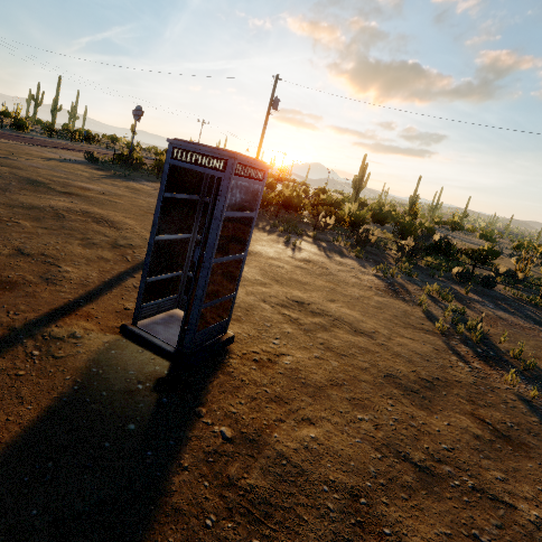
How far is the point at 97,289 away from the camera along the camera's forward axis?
6.02m

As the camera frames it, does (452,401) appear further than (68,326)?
Yes

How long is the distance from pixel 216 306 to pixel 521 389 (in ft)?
19.0

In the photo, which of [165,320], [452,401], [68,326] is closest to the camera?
[68,326]

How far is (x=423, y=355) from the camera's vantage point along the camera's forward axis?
23.8ft

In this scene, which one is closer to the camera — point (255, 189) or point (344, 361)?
point (255, 189)

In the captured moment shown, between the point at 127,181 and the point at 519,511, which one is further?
the point at 127,181

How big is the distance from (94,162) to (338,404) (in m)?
24.5

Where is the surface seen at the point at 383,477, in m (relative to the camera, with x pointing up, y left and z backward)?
(-2.01, -1.09, -3.83)

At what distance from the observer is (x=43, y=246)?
23.2 feet

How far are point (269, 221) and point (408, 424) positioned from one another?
617 inches

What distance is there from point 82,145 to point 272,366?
43526 millimetres

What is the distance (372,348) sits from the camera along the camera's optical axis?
6836 millimetres

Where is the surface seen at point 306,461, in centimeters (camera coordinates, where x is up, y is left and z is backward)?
(-180, -32, -365)

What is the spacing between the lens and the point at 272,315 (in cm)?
708

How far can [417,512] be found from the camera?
11.7ft

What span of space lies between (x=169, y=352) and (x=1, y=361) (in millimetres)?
1783

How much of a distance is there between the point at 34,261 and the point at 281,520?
5947 mm

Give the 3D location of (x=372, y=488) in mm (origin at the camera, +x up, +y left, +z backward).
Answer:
(-2002, -925, -3622)

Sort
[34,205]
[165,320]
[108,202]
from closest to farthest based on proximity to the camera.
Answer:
[165,320] < [34,205] < [108,202]

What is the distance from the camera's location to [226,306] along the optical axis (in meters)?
5.15

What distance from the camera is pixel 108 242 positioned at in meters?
8.50

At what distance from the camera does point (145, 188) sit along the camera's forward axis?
60.4ft
